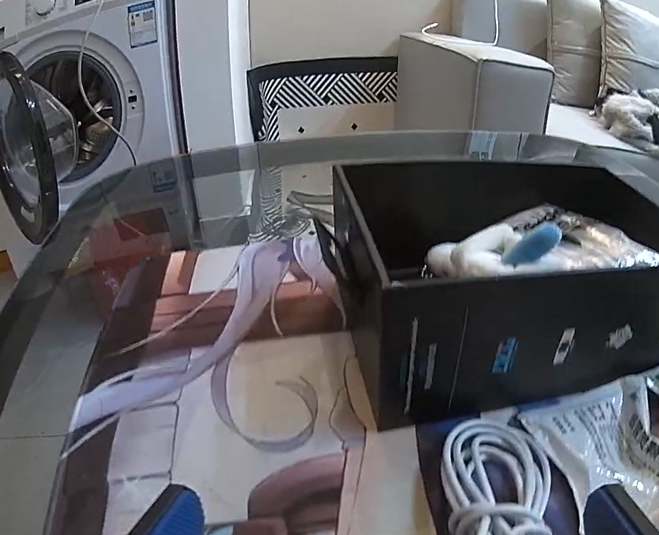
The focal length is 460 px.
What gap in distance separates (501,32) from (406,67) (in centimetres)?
36.0

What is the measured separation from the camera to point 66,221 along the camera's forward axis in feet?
1.38

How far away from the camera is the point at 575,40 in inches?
47.89

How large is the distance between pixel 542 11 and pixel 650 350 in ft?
5.17

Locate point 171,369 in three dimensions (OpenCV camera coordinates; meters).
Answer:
(-0.083, 0.049, 0.222)

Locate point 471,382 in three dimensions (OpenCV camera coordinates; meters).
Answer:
(0.057, 0.046, 0.172)

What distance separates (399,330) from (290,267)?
0.499 ft

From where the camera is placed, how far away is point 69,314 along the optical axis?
0.900 feet

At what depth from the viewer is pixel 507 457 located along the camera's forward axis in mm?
154

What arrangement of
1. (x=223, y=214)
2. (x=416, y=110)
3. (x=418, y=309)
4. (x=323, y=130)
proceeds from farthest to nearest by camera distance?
(x=323, y=130) > (x=416, y=110) > (x=223, y=214) > (x=418, y=309)

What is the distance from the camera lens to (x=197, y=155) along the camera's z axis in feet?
1.78

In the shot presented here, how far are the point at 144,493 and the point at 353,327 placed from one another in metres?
0.12

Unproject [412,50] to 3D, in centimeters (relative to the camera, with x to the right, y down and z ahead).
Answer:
(23.3, -69.7, 131.3)

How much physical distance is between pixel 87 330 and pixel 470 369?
0.743 ft

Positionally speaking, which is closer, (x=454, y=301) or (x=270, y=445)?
(x=454, y=301)

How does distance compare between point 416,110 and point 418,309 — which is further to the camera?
point 416,110

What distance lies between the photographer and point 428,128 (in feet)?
4.02

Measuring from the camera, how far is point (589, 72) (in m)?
1.24

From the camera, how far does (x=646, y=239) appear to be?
217 mm

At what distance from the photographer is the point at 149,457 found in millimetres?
176

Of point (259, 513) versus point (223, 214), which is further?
point (223, 214)

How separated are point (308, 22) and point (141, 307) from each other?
4.848 ft

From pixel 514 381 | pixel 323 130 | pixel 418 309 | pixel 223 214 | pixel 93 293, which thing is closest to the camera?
pixel 418 309
